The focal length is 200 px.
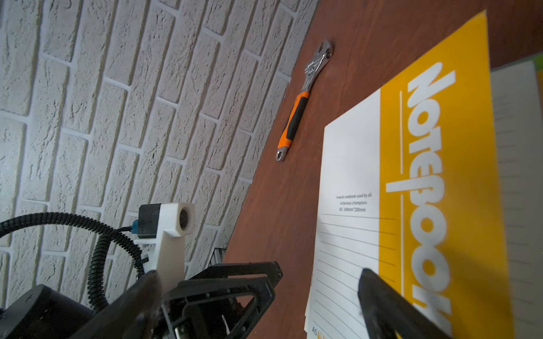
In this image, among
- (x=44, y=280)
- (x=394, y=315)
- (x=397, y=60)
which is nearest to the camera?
(x=394, y=315)

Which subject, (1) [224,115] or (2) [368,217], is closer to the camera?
(2) [368,217]

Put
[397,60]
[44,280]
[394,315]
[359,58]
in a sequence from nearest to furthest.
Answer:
[394,315]
[397,60]
[359,58]
[44,280]

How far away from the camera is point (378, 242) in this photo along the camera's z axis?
0.15 meters

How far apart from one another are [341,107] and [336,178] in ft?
0.34

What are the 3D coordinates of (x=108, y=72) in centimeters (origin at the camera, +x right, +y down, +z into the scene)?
(-31.1, -17.2, 35.9)

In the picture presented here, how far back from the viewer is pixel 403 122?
14.8 centimetres

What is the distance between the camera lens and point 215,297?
0.17m

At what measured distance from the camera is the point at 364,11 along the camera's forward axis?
0.28 m

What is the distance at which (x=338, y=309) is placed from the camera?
0.17 meters

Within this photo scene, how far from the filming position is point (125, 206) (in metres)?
0.44

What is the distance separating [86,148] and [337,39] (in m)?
0.50

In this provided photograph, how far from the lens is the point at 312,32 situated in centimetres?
39.9

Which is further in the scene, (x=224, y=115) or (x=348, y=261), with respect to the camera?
(x=224, y=115)

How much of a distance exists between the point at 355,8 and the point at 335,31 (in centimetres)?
3.8

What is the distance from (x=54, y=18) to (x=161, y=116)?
0.21 m

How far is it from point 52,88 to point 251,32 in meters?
0.40

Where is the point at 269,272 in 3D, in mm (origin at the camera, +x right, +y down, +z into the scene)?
(-3, 91, 188)

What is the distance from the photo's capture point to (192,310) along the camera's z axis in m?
0.16

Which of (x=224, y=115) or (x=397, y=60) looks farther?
(x=224, y=115)

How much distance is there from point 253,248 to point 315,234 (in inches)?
6.81

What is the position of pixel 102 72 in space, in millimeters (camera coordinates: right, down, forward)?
(-319, -172, 355)

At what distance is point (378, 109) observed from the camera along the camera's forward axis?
0.595 ft
